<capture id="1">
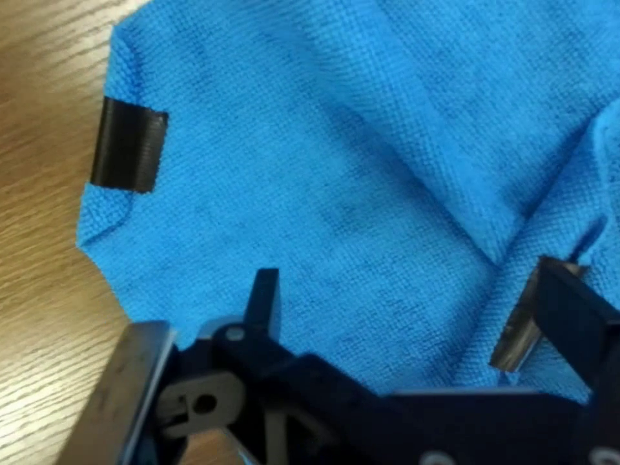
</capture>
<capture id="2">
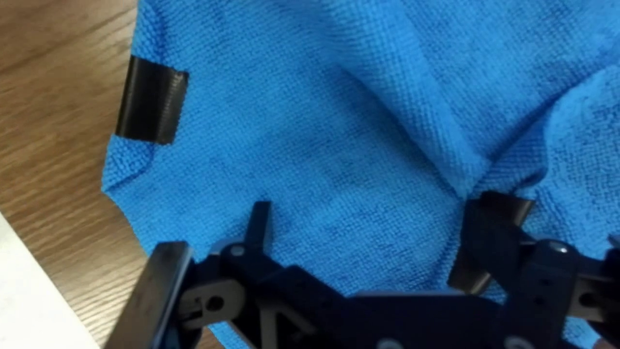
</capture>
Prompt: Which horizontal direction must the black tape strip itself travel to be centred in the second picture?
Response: right

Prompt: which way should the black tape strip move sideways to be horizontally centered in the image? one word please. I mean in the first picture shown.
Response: right

